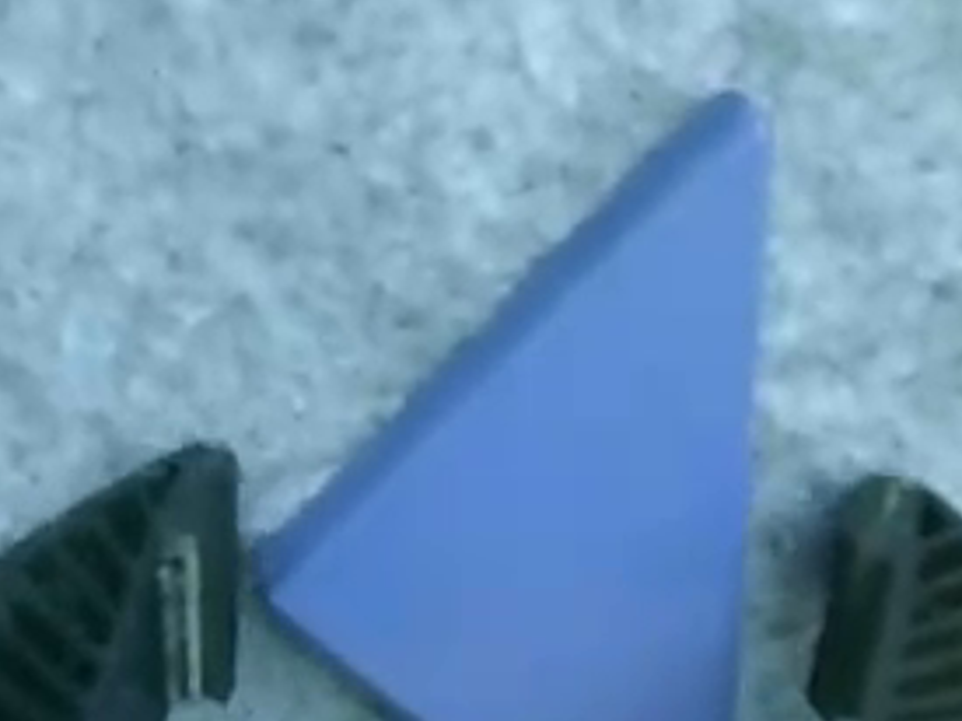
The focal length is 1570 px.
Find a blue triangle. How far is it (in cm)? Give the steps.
Pixel: (522, 565)
Opposite edges: (327, 490), (746, 518)
Size in the image = √((746 - 327)² + (518 - 490)²) = 420 px
Physical size ≈ 3.0 cm
Distance = focal length × physical size / size in the image = 1570 × 3.0 / 420 = 11.2 cm
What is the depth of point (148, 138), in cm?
11.3
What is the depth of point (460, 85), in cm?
11.0
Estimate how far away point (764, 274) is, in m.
0.109
